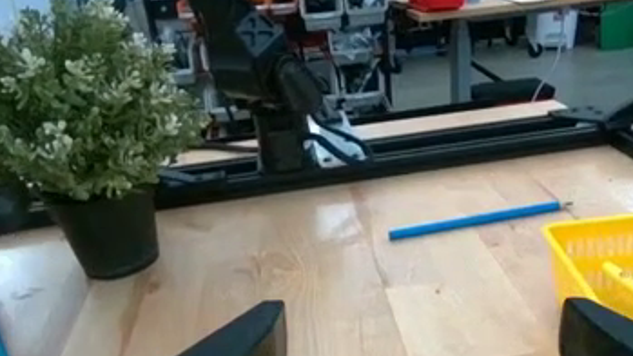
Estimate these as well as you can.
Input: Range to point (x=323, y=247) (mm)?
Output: About 514 millimeters
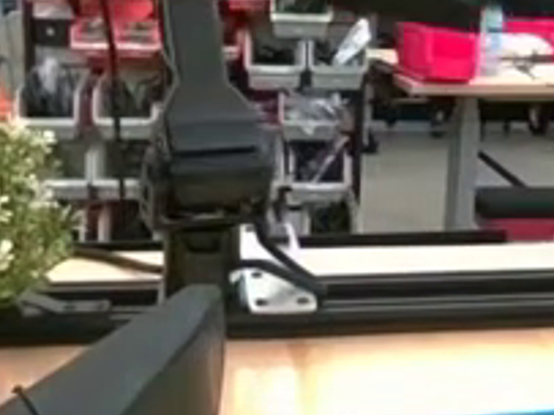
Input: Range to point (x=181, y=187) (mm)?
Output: About 606 millimeters
